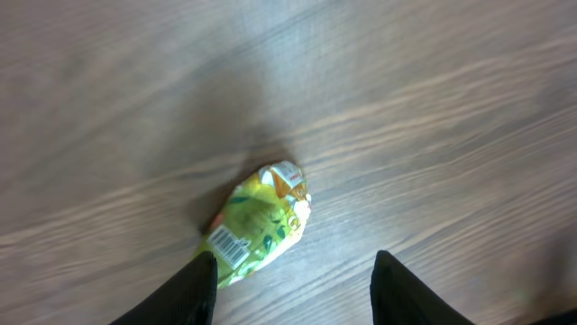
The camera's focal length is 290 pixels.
Figure out the distance from the fingertips to the barcode.
A. 18 centimeters B. 38 centimeters
Answer: A
